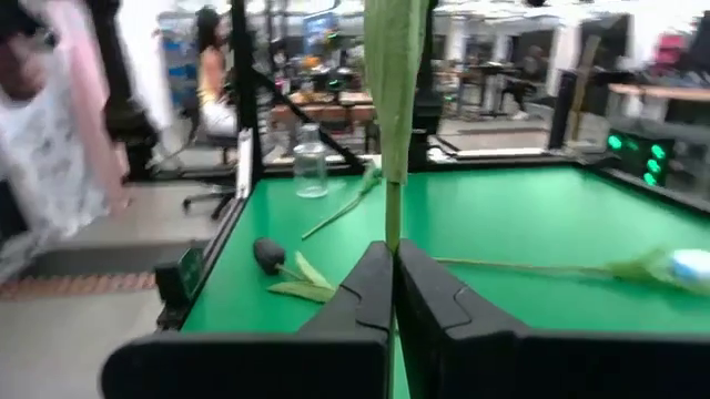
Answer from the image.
Prompt: relative position of the green leaf at [296, 288] wrt fingertips in gripper coords
I need it in centimetres.
Response: left 7.2, down 17.6, forward 23.3

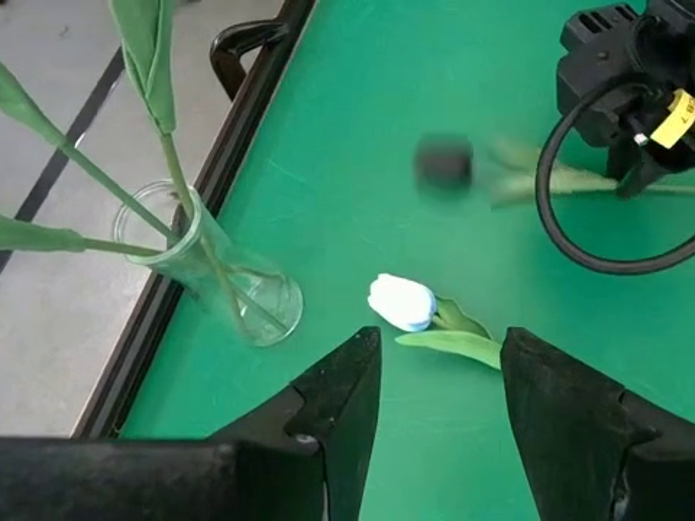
Prompt: relative position of the stem at [68, 149] wrt fingertips in gripper coords
I need it in centimetres.
Response: left 16.3, up 3.3, forward 12.1

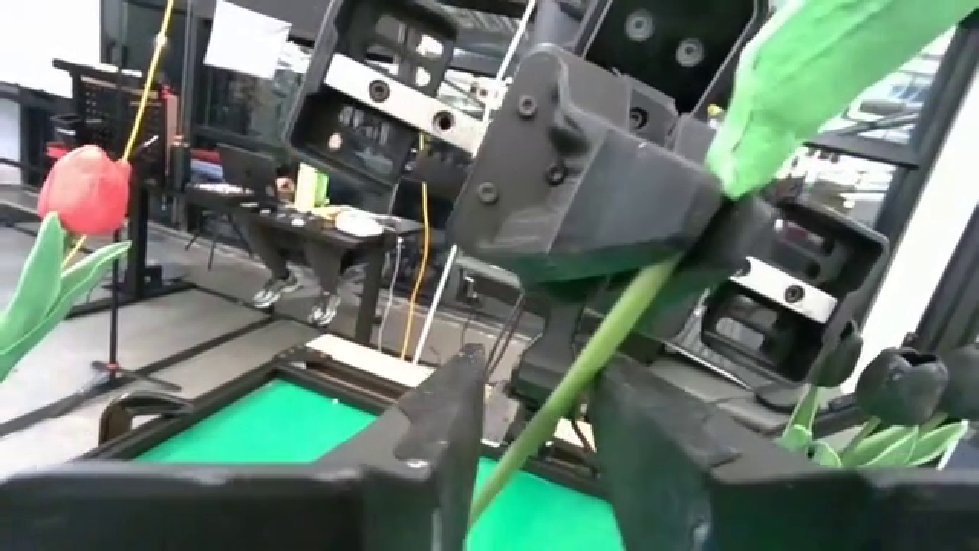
Prompt: relative position of the green stem at [630, 306] wrt fingertips in gripper coords
I need it in centimetres.
Response: right 1.7, up 1.7, back 0.6

